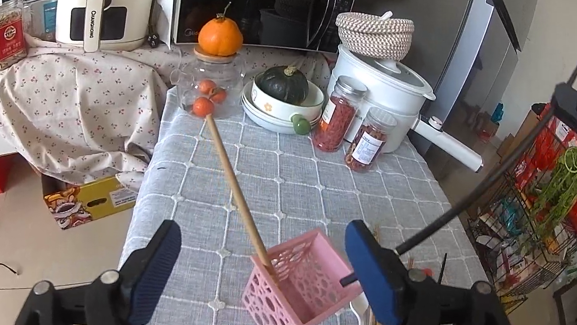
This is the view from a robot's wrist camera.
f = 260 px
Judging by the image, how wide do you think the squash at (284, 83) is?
4.0 inches

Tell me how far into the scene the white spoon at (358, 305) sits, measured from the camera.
10.5 inches

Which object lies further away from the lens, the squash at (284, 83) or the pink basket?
the squash

